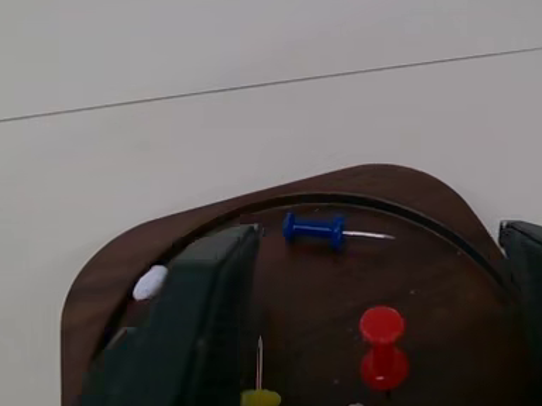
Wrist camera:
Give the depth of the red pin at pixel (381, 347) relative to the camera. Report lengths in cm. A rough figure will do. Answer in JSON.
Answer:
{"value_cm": 12}
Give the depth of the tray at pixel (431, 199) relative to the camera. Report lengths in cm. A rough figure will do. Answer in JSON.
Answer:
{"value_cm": 17}
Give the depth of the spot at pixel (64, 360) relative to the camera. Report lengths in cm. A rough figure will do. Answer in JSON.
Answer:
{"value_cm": 14}
